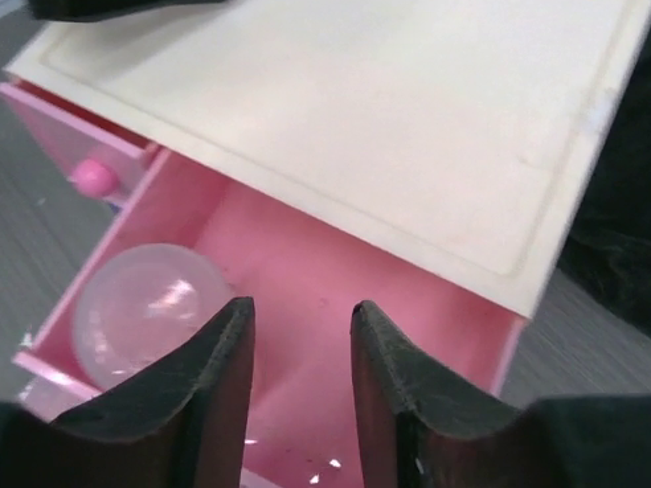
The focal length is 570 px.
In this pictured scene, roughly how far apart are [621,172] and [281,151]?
0.869 feet

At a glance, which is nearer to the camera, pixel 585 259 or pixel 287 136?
pixel 287 136

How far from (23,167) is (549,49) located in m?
0.44

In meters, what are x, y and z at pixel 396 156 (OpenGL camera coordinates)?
(0.027, 0.033, -0.217)

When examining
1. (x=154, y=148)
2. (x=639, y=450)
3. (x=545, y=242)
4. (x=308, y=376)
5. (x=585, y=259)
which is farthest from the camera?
(x=585, y=259)

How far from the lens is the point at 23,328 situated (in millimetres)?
434

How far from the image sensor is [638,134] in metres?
0.36

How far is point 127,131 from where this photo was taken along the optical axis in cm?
22.8

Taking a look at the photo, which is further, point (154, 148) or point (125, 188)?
point (125, 188)

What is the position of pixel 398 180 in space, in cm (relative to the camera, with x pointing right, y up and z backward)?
(2.7, 2.4, -21.3)

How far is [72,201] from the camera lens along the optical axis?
47.9 cm

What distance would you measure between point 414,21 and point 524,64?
0.162 feet

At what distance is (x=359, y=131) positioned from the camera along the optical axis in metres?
0.22

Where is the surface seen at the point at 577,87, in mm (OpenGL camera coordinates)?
(101, 62, -230)

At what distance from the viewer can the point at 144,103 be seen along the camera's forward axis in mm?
227

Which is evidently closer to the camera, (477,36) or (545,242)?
(545,242)

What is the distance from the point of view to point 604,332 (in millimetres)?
434

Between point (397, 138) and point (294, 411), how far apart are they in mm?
125

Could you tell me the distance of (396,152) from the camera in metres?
0.22

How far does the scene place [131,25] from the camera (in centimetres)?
24.4

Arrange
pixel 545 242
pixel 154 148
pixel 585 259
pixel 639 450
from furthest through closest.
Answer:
1. pixel 585 259
2. pixel 154 148
3. pixel 545 242
4. pixel 639 450

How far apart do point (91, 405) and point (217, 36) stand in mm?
201

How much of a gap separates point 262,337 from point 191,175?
80 millimetres
